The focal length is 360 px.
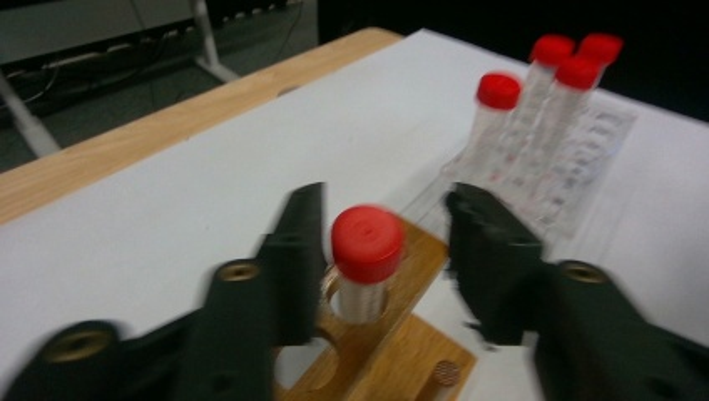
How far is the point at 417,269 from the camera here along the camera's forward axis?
14.8 cm

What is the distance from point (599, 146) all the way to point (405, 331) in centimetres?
18.2

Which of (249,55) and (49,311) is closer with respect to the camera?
(49,311)

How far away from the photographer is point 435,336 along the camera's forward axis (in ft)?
0.660

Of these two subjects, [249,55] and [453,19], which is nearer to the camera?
[453,19]

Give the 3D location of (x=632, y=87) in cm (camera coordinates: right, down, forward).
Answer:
(61.7, -25.2, 79.9)

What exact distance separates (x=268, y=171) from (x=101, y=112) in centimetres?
152.5

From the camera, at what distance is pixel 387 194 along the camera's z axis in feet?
0.992

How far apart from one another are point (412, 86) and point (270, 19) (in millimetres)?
2150

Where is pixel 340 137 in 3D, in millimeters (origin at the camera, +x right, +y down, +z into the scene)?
(-14, -62, 354)

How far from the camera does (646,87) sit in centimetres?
77.8

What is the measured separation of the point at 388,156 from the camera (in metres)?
0.338

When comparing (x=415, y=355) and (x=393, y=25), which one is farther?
(x=393, y=25)

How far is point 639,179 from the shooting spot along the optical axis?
0.330m

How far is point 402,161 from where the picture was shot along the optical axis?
0.334 meters

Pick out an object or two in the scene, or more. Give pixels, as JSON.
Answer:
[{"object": "clear rack", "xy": [587, 159]}, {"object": "red-capped tubes", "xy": [537, 109]}]

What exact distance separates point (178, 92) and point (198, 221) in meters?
1.537

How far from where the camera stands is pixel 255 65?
178.1cm
